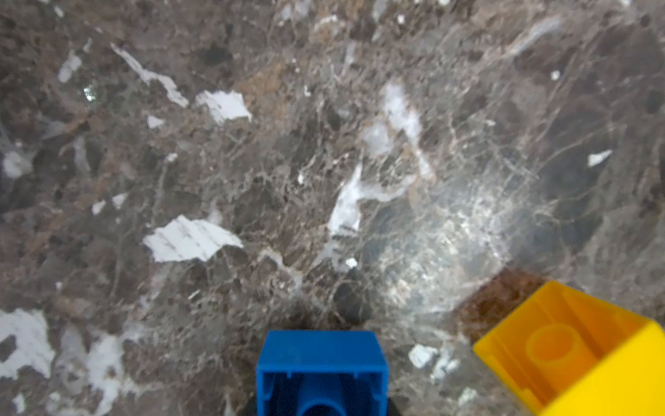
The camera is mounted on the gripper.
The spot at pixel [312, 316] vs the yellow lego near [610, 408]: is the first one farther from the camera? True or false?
True.
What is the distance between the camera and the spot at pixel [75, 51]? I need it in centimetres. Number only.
9
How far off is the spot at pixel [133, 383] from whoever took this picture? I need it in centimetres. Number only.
10
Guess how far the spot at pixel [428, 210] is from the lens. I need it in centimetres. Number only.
10
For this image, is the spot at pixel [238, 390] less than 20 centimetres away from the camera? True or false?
True.
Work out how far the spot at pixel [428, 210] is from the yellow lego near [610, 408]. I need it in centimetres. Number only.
6
